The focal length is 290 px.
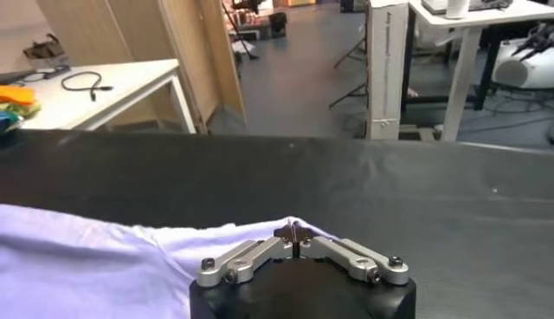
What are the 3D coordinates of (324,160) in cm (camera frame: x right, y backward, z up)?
(7.1, -44.6, 0.5)

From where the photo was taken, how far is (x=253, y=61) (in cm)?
398.0

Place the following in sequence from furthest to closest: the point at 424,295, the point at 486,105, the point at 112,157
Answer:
1. the point at 486,105
2. the point at 112,157
3. the point at 424,295

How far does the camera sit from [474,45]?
3.639 feet

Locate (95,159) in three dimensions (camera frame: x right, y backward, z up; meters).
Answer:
(-0.367, -0.565, 0.010)

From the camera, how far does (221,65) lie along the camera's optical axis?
2.310 metres

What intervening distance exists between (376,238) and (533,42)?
1956 mm

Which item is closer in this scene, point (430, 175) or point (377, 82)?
point (430, 175)

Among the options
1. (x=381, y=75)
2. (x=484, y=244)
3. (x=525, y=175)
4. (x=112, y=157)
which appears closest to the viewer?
(x=484, y=244)

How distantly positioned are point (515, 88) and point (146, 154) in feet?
8.705

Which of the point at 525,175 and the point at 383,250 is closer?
the point at 383,250

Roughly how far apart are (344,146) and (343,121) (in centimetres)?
186.7

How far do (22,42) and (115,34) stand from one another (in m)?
1.711

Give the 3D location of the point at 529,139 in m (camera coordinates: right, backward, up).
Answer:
(1.517, -1.706, 0.152)

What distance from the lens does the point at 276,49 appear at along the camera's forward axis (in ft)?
14.109

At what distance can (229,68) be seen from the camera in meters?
2.243

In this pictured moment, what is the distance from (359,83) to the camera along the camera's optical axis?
9.217 ft

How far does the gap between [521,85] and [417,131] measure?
95.8 cm

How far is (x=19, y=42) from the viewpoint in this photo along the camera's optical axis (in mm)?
2887

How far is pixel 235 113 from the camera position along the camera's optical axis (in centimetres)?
251.8

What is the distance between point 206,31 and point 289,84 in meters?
1.119

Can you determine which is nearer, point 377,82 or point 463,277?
point 463,277

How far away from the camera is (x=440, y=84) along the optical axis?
2.407 meters
